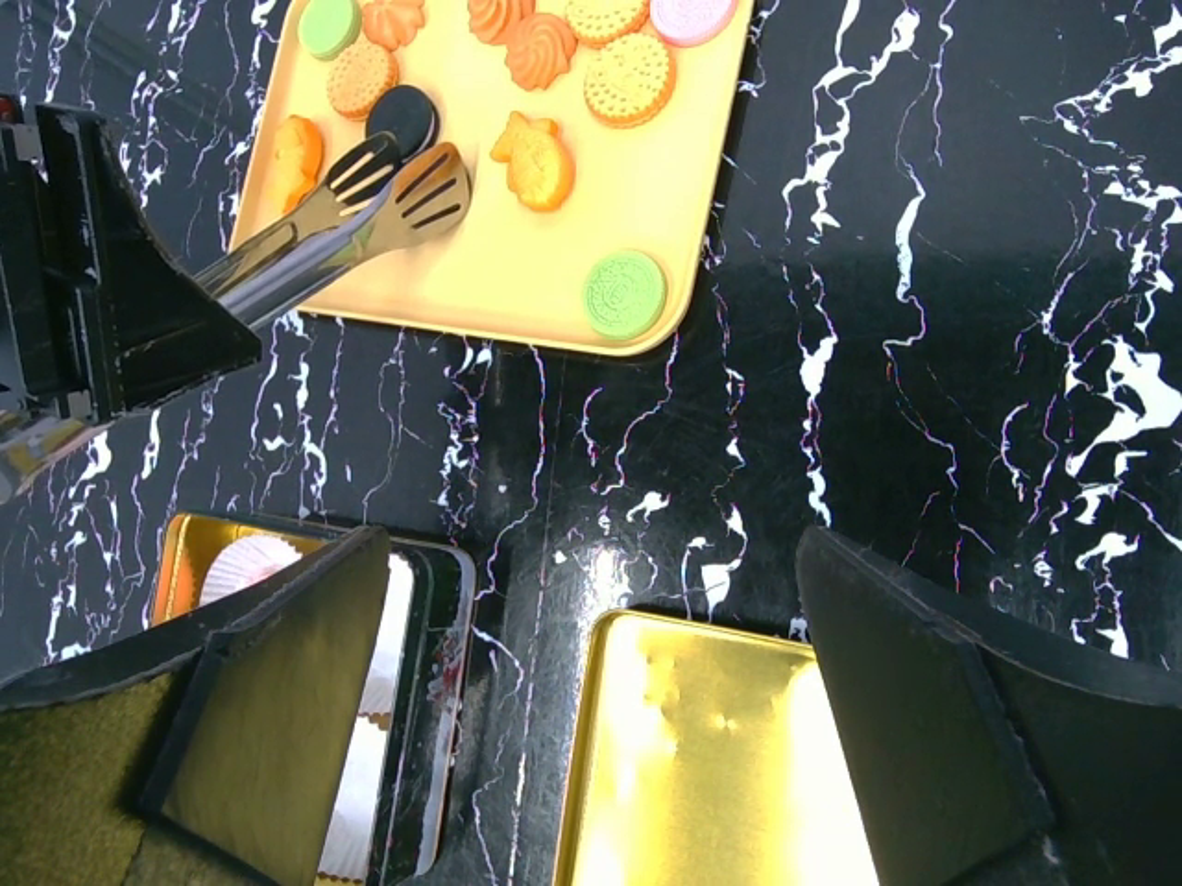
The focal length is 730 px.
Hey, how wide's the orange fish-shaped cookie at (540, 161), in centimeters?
3.3 cm
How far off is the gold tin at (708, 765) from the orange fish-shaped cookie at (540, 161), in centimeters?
30.8 cm
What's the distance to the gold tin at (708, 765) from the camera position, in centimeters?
32.9 cm
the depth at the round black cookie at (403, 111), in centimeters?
42.1 cm
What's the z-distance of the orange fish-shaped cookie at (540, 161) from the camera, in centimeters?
37.5 cm
